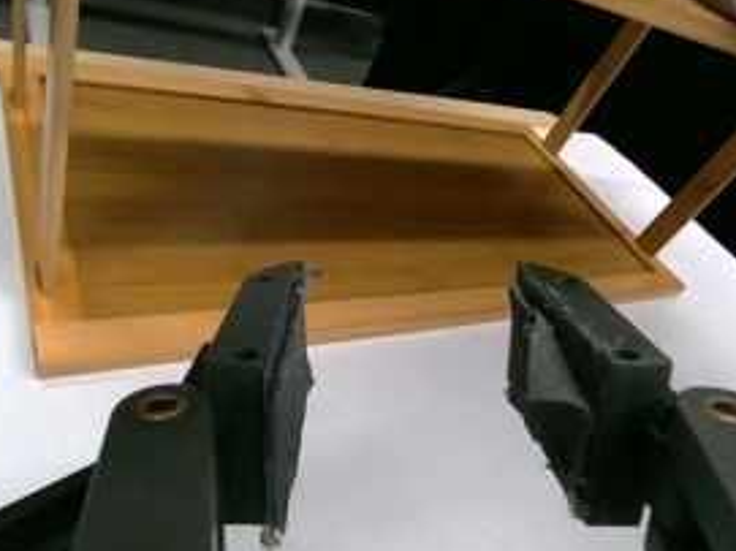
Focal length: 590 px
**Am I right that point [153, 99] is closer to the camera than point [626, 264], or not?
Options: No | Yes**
Yes

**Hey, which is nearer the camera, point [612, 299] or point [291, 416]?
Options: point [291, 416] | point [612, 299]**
point [291, 416]

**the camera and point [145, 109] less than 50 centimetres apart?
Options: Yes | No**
Yes

